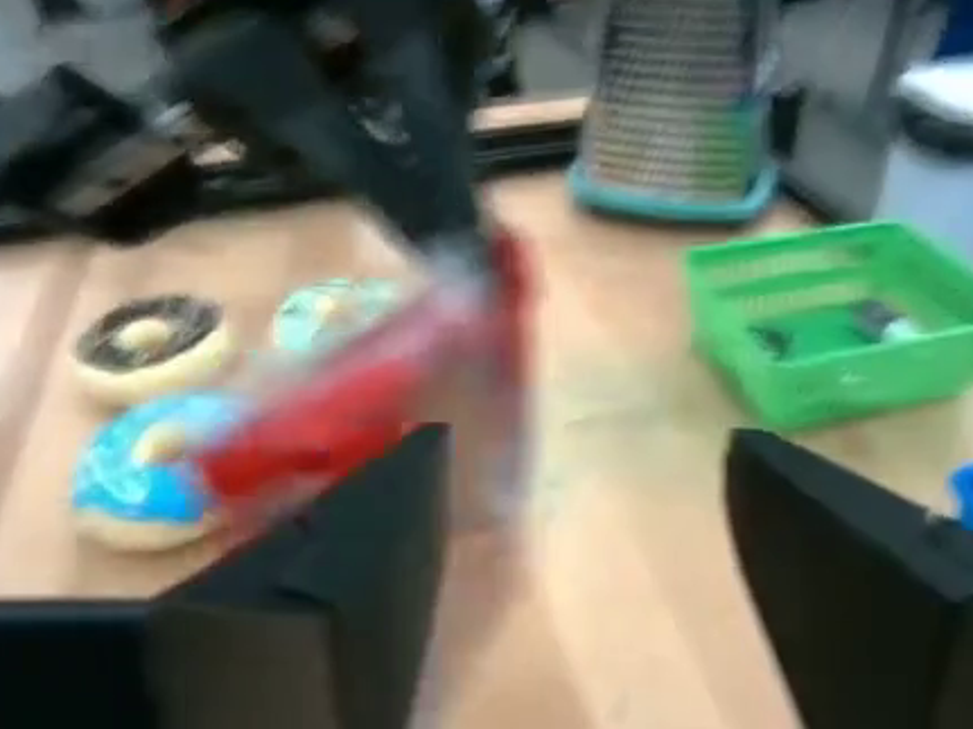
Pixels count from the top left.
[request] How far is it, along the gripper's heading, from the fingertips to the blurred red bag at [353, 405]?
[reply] 24 mm more.
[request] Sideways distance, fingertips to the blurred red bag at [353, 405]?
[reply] 40 mm left, roughly.
